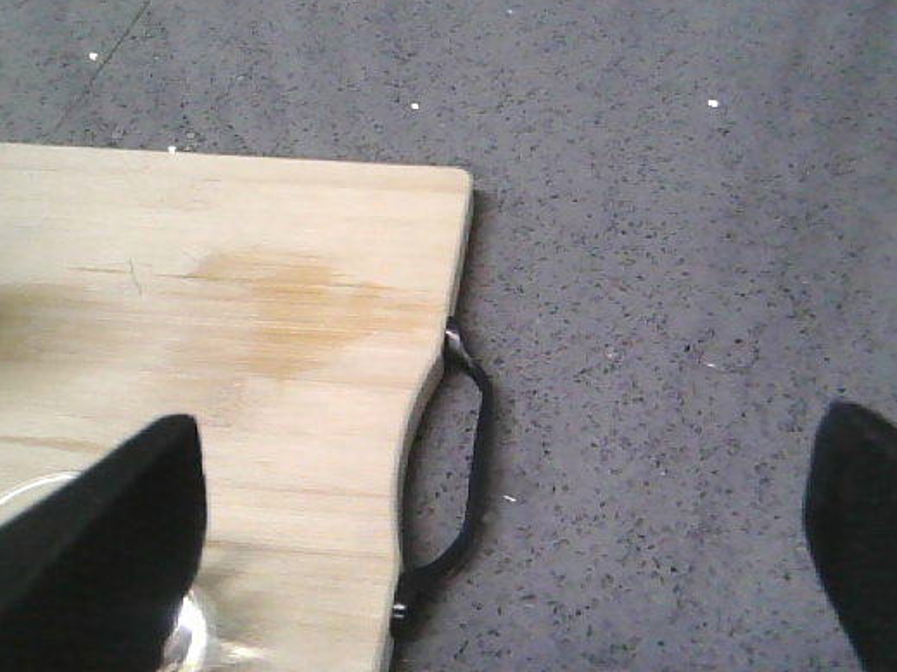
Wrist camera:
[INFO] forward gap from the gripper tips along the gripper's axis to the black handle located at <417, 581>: 11 centimeters
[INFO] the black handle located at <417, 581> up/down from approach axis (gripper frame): 12 centimeters down
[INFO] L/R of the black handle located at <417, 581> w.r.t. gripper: Left
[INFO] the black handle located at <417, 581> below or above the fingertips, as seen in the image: Below
